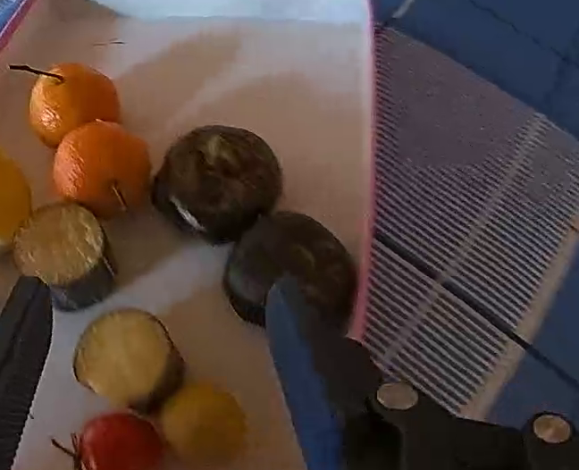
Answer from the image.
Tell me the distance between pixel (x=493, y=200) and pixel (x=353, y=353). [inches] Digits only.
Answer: 6
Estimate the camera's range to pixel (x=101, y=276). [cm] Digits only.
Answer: 19
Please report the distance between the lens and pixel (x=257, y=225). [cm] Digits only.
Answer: 19
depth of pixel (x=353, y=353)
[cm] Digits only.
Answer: 10
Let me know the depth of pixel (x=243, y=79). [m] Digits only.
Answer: 0.25
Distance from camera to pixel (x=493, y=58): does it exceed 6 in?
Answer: Yes
